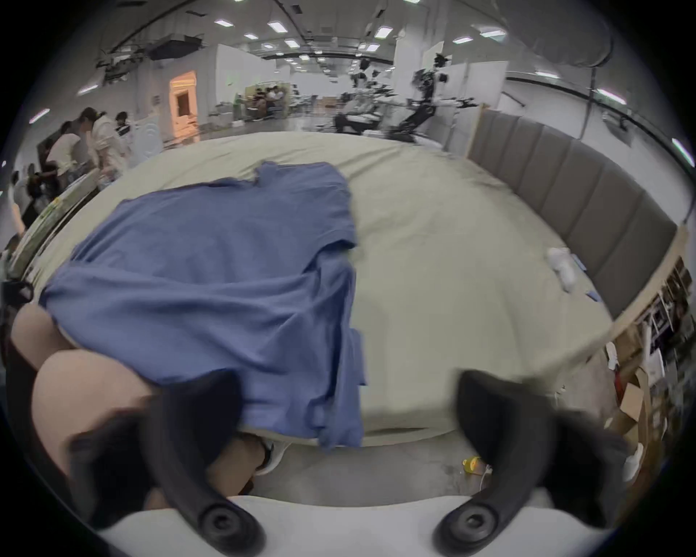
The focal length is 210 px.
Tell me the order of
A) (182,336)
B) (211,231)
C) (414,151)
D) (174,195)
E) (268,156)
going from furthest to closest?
1. (414,151)
2. (268,156)
3. (174,195)
4. (211,231)
5. (182,336)

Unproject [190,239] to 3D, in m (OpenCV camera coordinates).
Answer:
(-0.201, -0.051, 0.212)

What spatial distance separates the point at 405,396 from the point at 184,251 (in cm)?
27.4

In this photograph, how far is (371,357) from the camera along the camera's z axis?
15.7 centimetres

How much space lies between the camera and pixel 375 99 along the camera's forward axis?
2.66 metres

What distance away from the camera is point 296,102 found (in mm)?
5102

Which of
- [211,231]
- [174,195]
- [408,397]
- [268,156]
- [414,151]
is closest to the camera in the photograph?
[408,397]

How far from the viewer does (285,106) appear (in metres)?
4.76

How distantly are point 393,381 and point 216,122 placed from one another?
7.25m

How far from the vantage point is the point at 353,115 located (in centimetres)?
307.2

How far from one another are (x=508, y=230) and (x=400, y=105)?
3894 mm

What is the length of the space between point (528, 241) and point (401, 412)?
0.48 meters

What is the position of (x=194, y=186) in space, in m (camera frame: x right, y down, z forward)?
(-0.309, -0.187, 0.313)

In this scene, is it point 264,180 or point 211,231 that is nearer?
point 211,231

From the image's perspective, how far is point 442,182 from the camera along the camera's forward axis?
19.29 inches

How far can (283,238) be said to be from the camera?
0.23 m

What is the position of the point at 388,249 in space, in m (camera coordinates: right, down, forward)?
(0.050, -0.037, 0.250)

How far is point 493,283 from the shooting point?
238 millimetres

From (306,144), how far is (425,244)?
57.4 cm

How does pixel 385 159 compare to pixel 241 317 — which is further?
pixel 385 159

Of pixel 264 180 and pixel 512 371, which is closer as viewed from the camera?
pixel 512 371

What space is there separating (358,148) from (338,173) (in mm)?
340

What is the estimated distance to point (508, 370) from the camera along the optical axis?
154 millimetres
